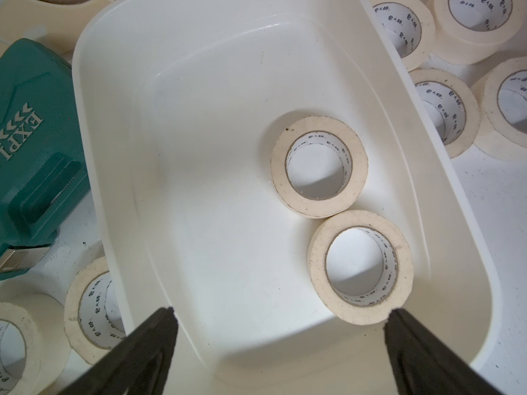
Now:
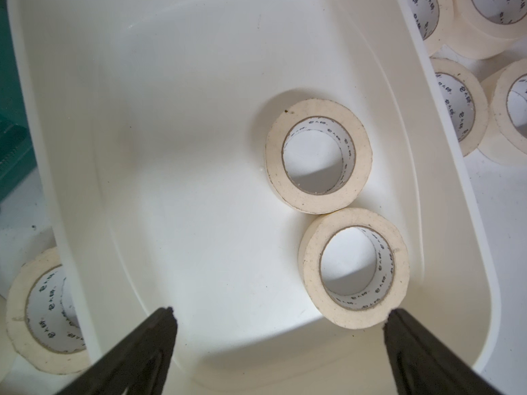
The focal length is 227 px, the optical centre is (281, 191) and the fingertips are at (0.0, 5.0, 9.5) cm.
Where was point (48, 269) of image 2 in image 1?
[95, 276]
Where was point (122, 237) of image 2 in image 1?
[154, 247]
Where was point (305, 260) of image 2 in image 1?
[311, 260]
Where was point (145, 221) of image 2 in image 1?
[172, 234]
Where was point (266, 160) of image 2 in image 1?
[272, 172]
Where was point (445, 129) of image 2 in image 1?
[429, 134]
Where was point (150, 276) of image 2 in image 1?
[177, 281]
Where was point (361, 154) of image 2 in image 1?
[357, 161]
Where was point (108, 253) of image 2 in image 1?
[142, 260]
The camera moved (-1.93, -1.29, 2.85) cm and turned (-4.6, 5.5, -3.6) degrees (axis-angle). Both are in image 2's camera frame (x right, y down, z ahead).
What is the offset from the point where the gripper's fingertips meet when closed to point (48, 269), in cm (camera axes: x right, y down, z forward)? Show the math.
Match in image 1: (95, 276)
Lens distortion: small
With the camera's turn undone = (95, 276) rotated by (4.6, -5.5, 3.6) degrees = (56, 249)
Disparity in y = 249 - 269 = -20 px
Pixels from centre = 249 - 191 = 58 px
Depth = (focal length * move down - pixels from centre * move ahead) / disparity = (227 * (-1.29) - 58 * 2.85) / (-20) = (-292.83 - 165.3) / (-20) = -458.13 / (-20) = 22.9 cm
Right of the camera ~ -23.6 cm
Down from the camera ~ 7.4 cm
Offset = (right, down, depth) - fingertips = (-23.6, 7.4, 22.9) - (0.0, 5.0, 9.5) = (-23.6, 2.4, 13.4) cm
Would the fingertips close on that exact spot? no
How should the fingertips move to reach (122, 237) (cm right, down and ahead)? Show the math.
Match in image 1: (154, 247)
Lens distortion: small, but non-square pixels can throw off triangulation
Depth ~ 22.6 cm
Right of the camera ~ -15.8 cm
Down from the camera ~ 4.3 cm
Offset = (right, down, depth) - fingertips = (-15.8, 4.3, 22.6) - (0.0, 5.0, 9.5) = (-15.8, -0.7, 13.1) cm
Would the fingertips close on that exact spot? no
